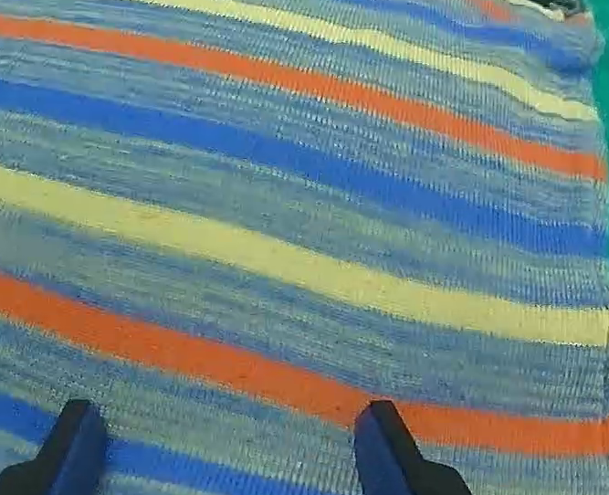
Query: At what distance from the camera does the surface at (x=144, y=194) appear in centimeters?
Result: roughly 12.7 centimetres
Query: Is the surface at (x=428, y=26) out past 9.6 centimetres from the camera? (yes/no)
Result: yes
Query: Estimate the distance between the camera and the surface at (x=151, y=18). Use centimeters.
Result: roughly 15.7 centimetres
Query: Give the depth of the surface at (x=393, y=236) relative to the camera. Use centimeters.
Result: roughly 13.2 centimetres
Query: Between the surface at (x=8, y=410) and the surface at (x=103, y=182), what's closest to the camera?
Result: the surface at (x=8, y=410)
